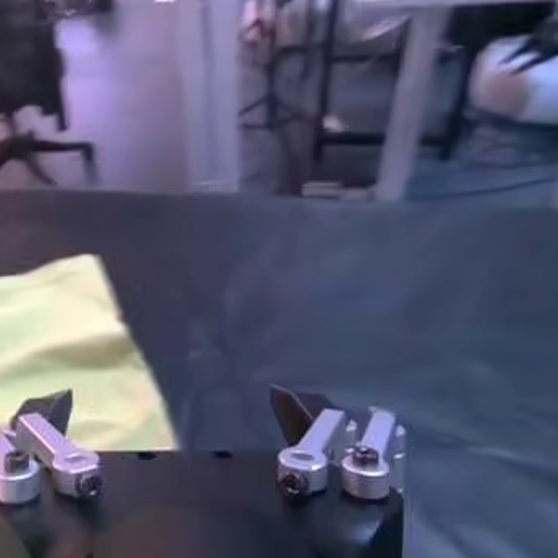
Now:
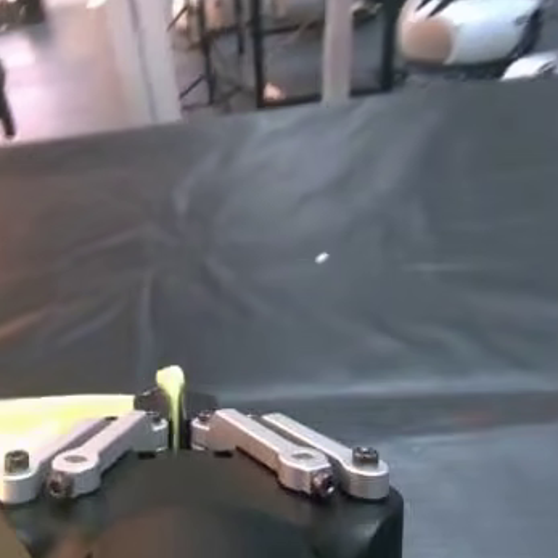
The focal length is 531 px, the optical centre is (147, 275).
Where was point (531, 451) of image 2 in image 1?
out of view
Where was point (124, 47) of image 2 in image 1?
[200, 62]
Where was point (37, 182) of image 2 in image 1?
[93, 237]
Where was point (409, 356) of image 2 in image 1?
out of view
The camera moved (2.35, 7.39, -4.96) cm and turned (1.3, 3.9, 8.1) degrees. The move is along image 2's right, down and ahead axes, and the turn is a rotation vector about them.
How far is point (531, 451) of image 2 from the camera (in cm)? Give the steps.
Match in image 1: out of view, so can't triangulate
Estimated depth ≈ 22.2 cm
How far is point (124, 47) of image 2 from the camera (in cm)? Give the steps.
Match in image 1: (200, 62)
Lens distortion: small
Corrected for the turn = (200, 62) rotated by (-1.3, -3.9, -8.1) degrees = (134, 74)
Disparity in y = 74 - 47 = 27 px
Pixels from centre = 74 - 275 = -201 px
Depth = (focal length * move down - pixels from centre * move ahead) / disparity = (531 * 7.39 - (-201) * (-4.96)) / 27 = (3924.09 - 996.96) / 27 = 2927.13 / 27 = 108.4 cm
